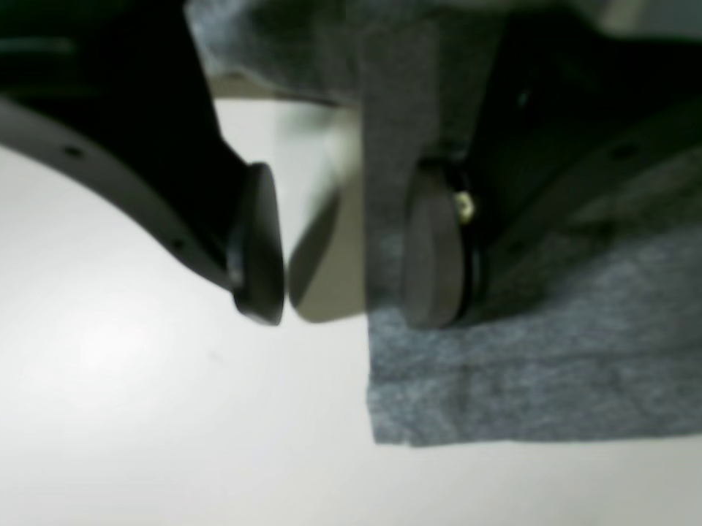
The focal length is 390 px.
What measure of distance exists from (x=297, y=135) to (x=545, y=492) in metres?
0.128

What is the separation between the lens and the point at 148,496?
0.367 ft

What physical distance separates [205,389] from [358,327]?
4.9cm

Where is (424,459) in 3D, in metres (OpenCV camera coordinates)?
(0.020, 0.055, 0.110)

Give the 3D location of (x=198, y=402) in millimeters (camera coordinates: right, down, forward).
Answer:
(-45, 41, 116)

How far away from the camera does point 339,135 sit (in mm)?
129

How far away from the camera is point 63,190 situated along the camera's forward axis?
132mm

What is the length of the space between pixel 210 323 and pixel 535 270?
0.096 meters

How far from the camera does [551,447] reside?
4.25 inches

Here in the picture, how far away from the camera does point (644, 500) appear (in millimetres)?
106

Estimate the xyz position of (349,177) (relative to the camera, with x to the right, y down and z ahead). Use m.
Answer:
(0.000, -0.028, 0.126)

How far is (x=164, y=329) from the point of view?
120mm

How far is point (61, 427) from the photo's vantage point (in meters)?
0.117

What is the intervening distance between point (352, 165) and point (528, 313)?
69 mm

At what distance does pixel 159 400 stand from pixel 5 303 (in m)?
0.061

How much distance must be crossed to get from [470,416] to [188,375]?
82mm

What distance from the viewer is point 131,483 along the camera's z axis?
113 mm

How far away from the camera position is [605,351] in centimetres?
10.8
